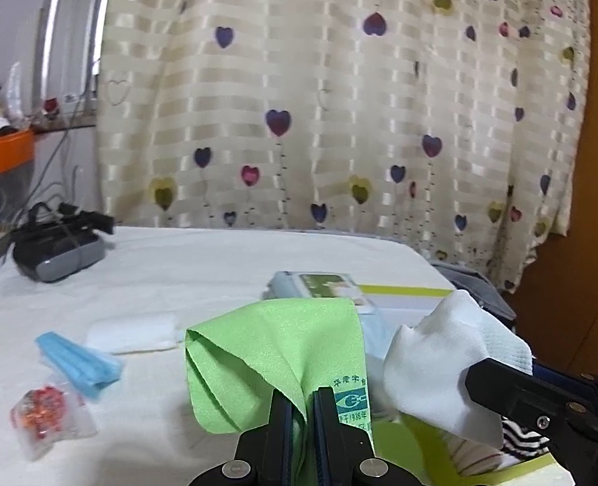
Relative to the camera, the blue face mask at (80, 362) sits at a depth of 24.6 cm.
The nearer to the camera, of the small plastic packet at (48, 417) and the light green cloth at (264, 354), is the light green cloth.
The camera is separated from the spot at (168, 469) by 20.4 cm.
